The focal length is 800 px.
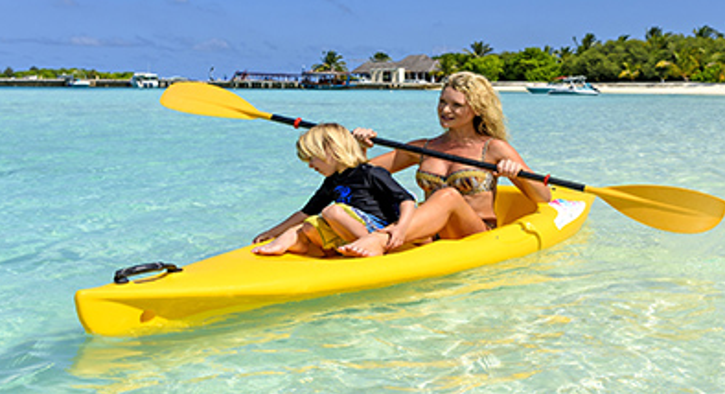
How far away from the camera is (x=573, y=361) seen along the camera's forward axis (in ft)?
11.2

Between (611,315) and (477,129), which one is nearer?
(611,315)

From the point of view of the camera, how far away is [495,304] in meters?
4.25

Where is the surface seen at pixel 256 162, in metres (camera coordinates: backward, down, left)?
(-12.74, -0.55, 1.60)

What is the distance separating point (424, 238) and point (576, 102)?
4365 cm

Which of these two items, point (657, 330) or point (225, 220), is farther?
point (225, 220)

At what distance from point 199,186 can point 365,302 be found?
19.7ft

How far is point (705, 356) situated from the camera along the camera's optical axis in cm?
340

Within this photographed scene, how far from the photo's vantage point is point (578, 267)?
197 inches

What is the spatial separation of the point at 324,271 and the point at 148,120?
25.1m

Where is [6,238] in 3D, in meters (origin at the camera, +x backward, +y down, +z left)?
(-6.86, 0.31, 2.81)

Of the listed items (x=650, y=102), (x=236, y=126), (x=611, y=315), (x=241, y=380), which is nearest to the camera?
(x=241, y=380)

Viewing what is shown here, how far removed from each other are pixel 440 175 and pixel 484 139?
0.37m

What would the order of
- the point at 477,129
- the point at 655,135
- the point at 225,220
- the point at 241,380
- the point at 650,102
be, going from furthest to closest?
the point at 650,102, the point at 655,135, the point at 225,220, the point at 477,129, the point at 241,380

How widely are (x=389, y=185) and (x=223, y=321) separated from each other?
3.54 feet

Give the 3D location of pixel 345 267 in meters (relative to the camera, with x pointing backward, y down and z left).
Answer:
(-4.04, 0.35, 0.07)

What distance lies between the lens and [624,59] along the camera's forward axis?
66862 millimetres

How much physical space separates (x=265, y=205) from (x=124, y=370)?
498 centimetres

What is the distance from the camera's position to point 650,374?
128 inches

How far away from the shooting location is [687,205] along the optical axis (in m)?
5.03

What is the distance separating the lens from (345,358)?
3.57 meters

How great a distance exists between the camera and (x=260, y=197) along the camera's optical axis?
902 centimetres

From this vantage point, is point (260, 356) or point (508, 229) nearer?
point (260, 356)
